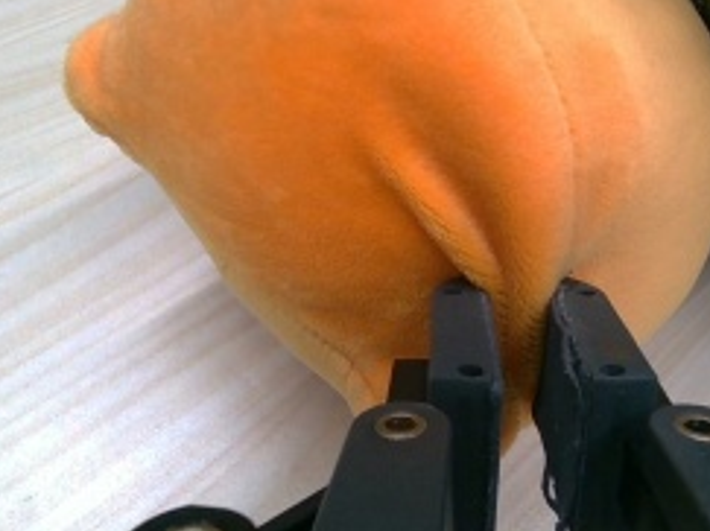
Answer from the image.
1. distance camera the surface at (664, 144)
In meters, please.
around 0.109 meters
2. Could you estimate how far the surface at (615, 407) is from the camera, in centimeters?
around 7.0 centimeters
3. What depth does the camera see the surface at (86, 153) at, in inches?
around 8.4 inches
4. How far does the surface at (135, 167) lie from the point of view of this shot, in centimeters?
around 20.9 centimeters
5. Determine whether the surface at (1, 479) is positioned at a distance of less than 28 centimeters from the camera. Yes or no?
yes
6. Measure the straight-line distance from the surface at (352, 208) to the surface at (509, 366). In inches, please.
around 1.4 inches
